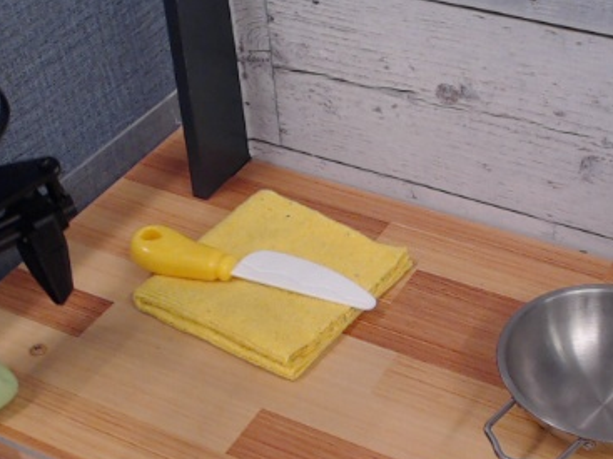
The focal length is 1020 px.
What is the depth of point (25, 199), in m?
0.44
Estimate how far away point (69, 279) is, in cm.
46.7
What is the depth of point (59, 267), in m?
0.46
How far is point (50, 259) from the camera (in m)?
0.45
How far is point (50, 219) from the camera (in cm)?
43.8
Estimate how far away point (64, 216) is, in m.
0.45
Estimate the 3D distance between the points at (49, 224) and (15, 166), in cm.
2.8
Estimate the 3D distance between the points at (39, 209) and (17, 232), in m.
0.01
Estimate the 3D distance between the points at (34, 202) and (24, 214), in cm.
0.9
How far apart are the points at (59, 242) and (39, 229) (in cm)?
1.3
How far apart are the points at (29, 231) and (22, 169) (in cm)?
2.6
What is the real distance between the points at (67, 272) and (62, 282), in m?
0.006
